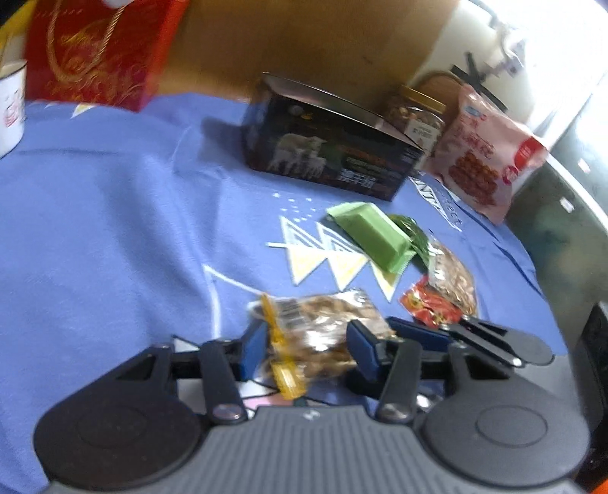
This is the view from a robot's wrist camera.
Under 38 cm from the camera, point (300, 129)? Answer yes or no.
Yes
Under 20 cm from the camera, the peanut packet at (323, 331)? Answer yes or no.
Yes
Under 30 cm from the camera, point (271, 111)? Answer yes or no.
Yes
